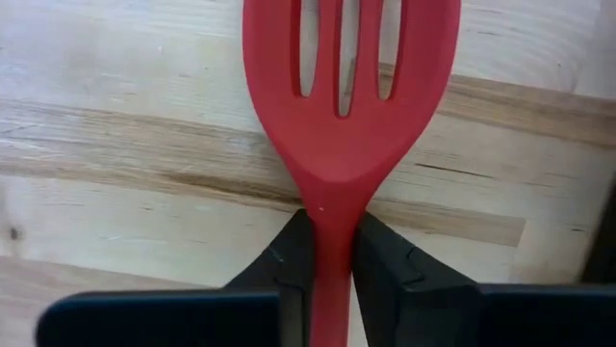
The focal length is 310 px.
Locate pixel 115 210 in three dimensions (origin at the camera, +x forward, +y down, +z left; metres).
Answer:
(0.108, 0.013, 0.066)

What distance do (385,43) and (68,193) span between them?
0.116 meters

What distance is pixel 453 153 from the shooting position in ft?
0.341

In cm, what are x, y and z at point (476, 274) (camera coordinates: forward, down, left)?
(11.3, 3.7, -6.2)

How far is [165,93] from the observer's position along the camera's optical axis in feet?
0.328

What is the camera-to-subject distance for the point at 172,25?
96mm

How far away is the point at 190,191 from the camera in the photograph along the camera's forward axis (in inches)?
4.19

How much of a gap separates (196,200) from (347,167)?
2.11 inches

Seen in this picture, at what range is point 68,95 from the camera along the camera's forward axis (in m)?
0.100

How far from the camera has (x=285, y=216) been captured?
10.8 cm

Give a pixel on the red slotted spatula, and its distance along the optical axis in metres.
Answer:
(348, 106), 0.098 metres

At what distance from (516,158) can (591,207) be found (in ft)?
0.110

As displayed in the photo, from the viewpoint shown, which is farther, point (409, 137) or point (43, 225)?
point (43, 225)

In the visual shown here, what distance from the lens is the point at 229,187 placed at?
106 millimetres

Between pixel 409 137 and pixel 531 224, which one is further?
pixel 531 224

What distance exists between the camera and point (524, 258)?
0.366 ft

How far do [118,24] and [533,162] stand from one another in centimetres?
14.1
